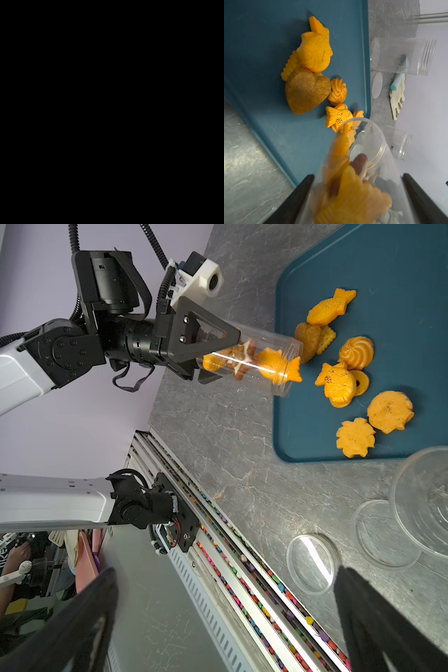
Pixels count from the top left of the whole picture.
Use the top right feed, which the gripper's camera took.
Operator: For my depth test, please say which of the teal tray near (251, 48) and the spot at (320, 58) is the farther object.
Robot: the spot at (320, 58)
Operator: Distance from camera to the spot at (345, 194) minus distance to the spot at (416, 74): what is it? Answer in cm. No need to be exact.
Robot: around -16 centimeters
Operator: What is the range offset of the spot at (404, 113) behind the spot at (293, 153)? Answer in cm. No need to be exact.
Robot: around 55 centimeters
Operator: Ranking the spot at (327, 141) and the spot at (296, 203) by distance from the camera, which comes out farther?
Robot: the spot at (327, 141)
